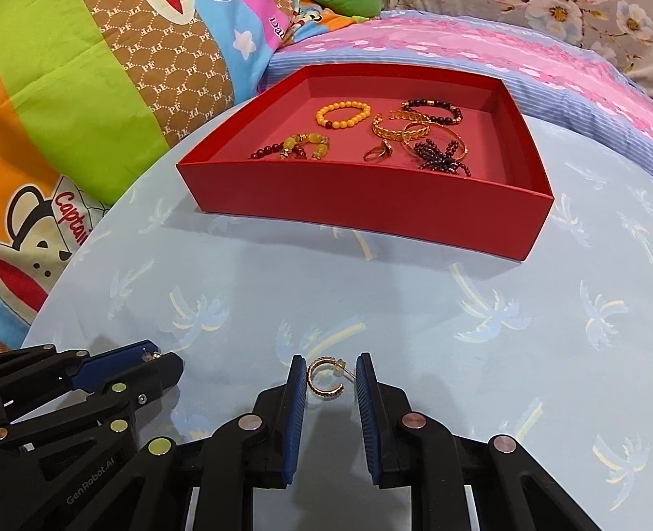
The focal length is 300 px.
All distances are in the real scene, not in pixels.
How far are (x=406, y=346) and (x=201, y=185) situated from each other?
172 millimetres

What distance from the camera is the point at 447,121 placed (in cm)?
26.0

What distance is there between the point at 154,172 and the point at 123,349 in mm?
250

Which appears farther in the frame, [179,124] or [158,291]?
[179,124]

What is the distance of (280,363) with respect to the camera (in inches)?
5.48

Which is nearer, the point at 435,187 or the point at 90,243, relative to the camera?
the point at 435,187

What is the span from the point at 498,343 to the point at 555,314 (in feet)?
0.142

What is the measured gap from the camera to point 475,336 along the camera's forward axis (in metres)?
0.130

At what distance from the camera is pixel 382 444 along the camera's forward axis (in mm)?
65

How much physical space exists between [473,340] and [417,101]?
27.9 centimetres

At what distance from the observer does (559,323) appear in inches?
4.86

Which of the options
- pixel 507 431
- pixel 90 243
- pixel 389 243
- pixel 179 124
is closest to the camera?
pixel 507 431

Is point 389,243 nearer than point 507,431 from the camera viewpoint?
No

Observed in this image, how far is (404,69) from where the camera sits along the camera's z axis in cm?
28.1

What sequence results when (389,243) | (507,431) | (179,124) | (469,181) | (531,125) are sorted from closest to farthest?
(507,431)
(469,181)
(389,243)
(531,125)
(179,124)

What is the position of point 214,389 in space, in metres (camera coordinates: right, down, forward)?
(-0.057, 0.062, 0.135)

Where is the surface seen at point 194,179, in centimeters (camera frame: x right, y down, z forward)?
(-9.4, -6.3, 19.5)

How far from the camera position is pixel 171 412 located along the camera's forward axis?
0.129 m

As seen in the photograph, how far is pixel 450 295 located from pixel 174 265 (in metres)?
0.181

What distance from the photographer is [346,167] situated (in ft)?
0.485

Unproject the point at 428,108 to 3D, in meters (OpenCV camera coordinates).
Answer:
(0.113, -0.180, 0.292)

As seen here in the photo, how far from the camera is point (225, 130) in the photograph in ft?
0.744

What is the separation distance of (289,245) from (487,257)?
0.120 meters
